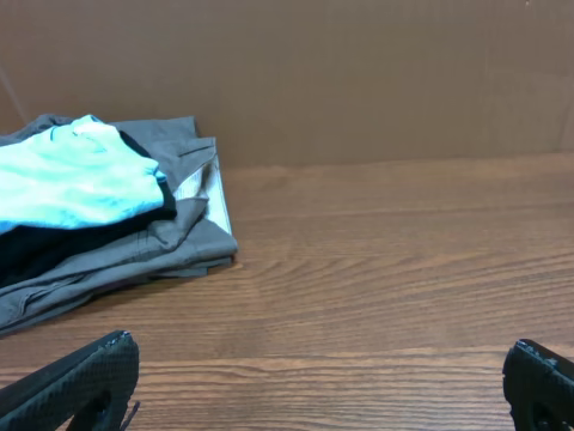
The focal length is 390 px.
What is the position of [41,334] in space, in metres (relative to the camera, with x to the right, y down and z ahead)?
(-0.212, 0.103, 0.356)

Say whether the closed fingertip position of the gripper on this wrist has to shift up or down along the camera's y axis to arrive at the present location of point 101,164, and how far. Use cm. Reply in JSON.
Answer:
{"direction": "up", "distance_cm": 8.5}

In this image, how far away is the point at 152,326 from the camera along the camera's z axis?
34.8 cm

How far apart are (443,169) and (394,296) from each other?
0.964 feet

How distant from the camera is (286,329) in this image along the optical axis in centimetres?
32.6

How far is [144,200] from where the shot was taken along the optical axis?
0.370 metres

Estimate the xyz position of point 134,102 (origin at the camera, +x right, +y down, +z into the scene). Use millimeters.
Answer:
(-217, -162, 578)

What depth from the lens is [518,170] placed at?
0.534 meters

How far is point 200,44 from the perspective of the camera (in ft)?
1.733

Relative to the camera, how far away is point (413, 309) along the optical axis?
0.328 meters

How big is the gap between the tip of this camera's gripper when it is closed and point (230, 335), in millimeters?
248

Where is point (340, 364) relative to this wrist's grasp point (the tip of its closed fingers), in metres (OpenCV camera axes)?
(0.032, 0.078, 0.195)

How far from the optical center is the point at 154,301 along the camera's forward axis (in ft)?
1.233

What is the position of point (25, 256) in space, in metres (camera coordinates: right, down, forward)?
(-0.219, 0.035, 0.347)

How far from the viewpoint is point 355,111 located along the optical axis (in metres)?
0.563

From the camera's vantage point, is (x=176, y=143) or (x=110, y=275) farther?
(x=176, y=143)

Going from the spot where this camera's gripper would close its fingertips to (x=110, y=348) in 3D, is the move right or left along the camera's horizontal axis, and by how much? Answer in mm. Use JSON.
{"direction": "left", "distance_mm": 47}

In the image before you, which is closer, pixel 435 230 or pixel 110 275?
pixel 110 275

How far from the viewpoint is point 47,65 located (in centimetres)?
55.6

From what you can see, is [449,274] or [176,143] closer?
[449,274]

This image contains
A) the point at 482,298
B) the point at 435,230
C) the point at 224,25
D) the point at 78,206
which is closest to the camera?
the point at 482,298

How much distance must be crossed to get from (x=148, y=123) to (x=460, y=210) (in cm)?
43.4

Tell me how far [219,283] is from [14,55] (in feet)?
1.438

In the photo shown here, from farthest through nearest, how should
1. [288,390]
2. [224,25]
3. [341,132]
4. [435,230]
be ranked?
[341,132] → [224,25] → [435,230] → [288,390]

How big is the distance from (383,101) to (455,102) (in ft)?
0.347

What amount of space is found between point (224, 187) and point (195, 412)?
354 millimetres

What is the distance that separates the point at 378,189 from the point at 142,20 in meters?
0.377
